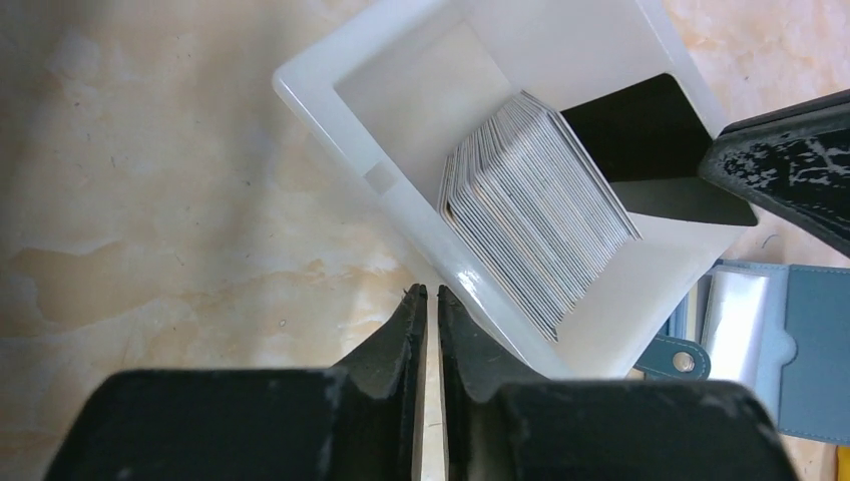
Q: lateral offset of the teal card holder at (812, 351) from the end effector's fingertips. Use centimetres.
Something like 22.7 cm right.
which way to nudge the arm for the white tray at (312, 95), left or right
Pretty sure it's left.
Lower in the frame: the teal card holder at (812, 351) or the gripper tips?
The teal card holder at (812, 351) is lower in the frame.
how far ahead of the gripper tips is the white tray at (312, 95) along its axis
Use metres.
0.012 m ahead.
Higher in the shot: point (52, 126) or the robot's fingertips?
Point (52, 126) is higher in the shot.
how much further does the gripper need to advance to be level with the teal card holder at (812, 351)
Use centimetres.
About 3.3 cm along the axis.
